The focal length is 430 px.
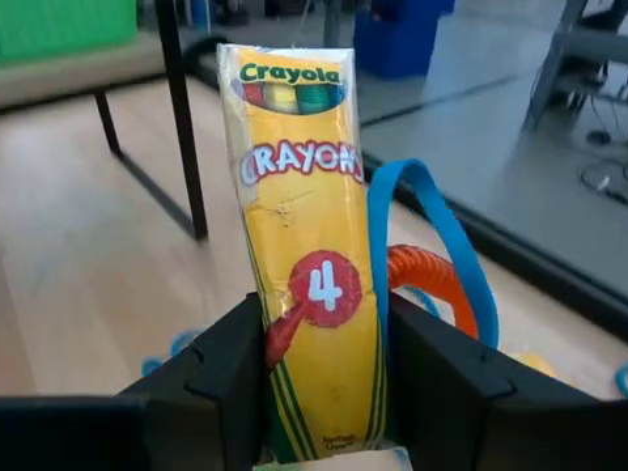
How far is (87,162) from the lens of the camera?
0.427m

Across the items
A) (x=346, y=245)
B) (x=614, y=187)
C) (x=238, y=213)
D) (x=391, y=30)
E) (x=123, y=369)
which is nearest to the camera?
(x=346, y=245)

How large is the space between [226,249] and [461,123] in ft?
8.209

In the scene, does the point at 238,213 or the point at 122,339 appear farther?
the point at 238,213

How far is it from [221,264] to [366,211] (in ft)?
0.727

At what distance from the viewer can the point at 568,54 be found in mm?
2210

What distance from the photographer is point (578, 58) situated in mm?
2293

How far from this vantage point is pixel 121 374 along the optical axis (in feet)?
0.759

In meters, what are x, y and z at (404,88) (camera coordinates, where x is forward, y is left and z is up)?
(3.022, -0.629, 1.036)

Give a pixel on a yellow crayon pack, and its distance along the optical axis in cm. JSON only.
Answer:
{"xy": [297, 249], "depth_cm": 8.7}

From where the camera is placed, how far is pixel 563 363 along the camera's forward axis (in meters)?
0.252

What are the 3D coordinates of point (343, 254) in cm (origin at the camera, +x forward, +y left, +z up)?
(8.8, -0.6, -0.4)

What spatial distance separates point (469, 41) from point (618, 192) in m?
2.553

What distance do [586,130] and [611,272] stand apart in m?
1.265

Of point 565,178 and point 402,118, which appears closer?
point 565,178

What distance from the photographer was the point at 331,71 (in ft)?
0.320

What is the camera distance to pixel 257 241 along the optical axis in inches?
3.48

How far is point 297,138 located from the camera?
92mm
